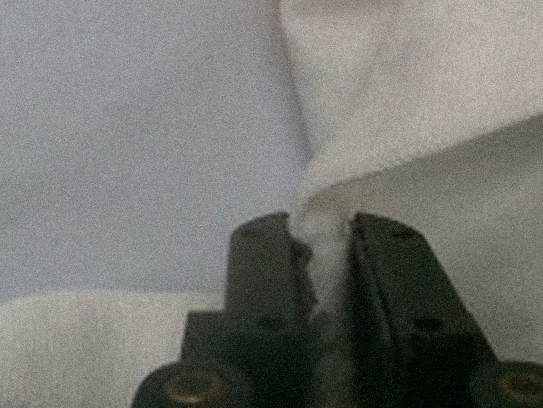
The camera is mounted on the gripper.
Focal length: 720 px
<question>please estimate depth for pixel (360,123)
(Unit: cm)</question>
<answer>10.0</answer>
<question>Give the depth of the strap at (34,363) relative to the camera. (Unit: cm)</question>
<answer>9.5</answer>
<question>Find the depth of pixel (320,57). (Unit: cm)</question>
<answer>12.8</answer>
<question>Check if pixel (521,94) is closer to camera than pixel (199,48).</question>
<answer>yes</answer>
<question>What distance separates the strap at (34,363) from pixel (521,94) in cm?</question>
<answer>7.3</answer>
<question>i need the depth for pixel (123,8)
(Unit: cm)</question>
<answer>15.0</answer>
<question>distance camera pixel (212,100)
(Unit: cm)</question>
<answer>14.9</answer>
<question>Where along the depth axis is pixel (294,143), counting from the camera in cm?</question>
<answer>15.0</answer>
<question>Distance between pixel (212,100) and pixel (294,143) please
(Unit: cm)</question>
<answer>1.9</answer>
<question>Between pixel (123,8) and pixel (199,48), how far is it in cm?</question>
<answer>1.8</answer>
